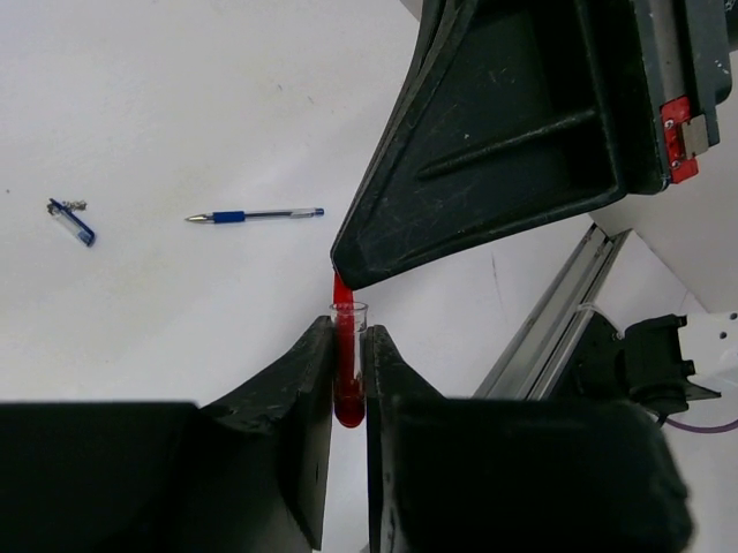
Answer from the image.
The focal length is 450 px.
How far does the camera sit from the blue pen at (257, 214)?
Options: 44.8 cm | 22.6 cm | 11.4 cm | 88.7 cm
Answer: 44.8 cm
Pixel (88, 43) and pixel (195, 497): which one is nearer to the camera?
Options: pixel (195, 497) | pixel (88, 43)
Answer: pixel (195, 497)
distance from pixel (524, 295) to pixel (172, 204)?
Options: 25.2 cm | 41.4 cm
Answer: 41.4 cm
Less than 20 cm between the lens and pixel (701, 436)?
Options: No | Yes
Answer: No
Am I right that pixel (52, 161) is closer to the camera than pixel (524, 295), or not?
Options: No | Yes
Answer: Yes
